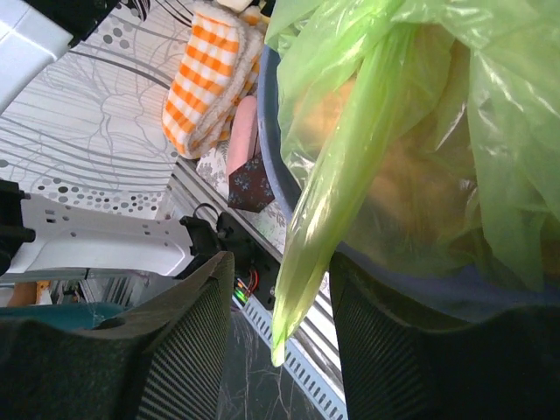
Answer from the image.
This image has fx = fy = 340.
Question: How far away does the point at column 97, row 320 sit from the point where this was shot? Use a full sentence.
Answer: The point at column 97, row 320 is at a depth of 78.2 centimeters.

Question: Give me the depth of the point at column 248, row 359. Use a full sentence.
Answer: The image puts the point at column 248, row 359 at a depth of 57.4 centimeters.

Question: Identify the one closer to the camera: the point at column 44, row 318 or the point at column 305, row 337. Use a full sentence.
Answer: Looking at the point at column 44, row 318 and the point at column 305, row 337, what sits nearer the lens is the point at column 305, row 337.

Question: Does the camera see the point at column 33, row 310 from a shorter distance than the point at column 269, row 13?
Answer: No

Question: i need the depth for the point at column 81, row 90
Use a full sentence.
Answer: In camera coordinates, the point at column 81, row 90 has a depth of 61.2 centimeters.

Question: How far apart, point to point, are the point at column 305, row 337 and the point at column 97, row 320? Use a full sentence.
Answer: The point at column 305, row 337 and the point at column 97, row 320 are 54.5 centimeters apart.

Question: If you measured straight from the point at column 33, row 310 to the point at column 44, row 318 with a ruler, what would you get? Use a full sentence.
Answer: The direct distance between the point at column 33, row 310 and the point at column 44, row 318 works out to 2.9 centimeters.

